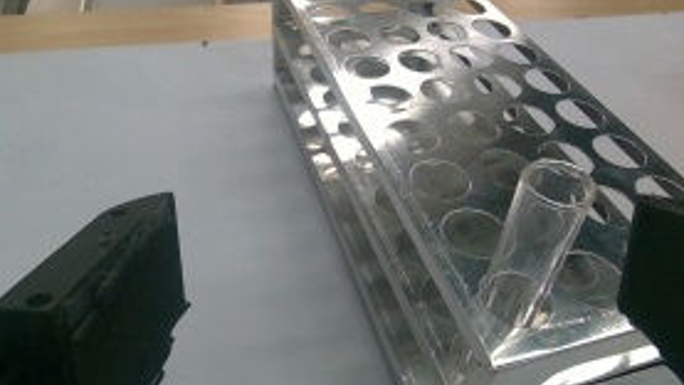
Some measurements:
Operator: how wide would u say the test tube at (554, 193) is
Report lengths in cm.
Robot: 1.3 centimeters
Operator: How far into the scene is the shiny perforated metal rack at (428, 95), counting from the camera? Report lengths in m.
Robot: 0.203 meters
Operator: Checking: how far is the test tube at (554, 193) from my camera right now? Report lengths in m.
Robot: 0.120 meters
